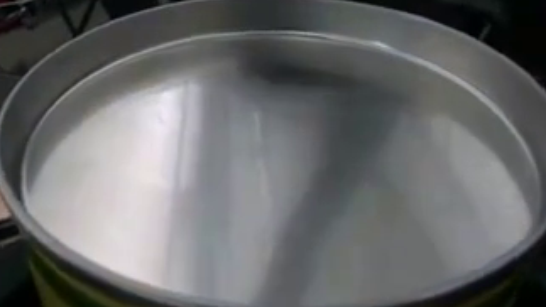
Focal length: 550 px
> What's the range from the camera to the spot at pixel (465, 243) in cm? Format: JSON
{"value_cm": 7.0}
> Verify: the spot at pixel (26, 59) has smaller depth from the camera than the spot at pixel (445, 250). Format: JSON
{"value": false}
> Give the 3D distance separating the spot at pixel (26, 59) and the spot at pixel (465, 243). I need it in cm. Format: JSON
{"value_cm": 401.4}
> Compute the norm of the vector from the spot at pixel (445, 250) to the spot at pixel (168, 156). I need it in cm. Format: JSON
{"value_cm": 4.0}
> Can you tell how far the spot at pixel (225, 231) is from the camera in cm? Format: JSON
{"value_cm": 6.9}
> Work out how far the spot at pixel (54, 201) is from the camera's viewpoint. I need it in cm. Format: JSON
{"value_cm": 7.5}
